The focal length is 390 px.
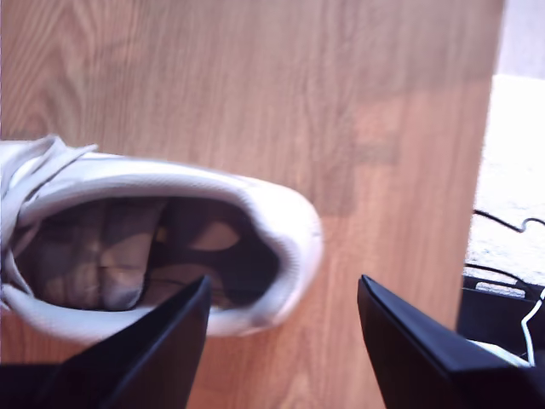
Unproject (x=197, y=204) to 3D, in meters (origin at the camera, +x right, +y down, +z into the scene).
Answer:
(-0.047, 0.000, 0.229)

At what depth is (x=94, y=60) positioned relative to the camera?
0.264m

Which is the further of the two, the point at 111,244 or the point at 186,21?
the point at 186,21

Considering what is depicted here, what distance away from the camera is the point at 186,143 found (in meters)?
0.258

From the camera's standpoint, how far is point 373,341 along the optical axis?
115 mm

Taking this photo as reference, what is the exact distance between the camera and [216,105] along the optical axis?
0.843 ft

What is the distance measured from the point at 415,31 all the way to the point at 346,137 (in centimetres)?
8.0

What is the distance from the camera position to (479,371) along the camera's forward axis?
67 millimetres

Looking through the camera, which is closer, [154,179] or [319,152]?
[154,179]

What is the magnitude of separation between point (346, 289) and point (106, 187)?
0.506ft

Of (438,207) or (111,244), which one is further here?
(438,207)

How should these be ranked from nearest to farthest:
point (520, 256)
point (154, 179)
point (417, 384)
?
point (417, 384) → point (154, 179) → point (520, 256)

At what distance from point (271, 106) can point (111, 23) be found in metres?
0.123

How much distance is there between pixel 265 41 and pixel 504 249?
982 millimetres

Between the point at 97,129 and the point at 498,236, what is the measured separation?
102.8 centimetres

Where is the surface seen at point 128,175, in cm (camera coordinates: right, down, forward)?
(-6.7, -1.3, 17.5)

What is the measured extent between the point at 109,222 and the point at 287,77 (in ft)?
0.465

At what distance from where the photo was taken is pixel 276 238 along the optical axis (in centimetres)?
15.9

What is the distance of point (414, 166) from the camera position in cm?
24.6

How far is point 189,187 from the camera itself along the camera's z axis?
17.9 cm

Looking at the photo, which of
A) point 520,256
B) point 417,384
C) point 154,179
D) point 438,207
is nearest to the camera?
point 417,384

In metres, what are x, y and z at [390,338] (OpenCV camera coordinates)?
(0.030, 0.035, 0.102)

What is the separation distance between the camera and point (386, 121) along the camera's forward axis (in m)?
0.248
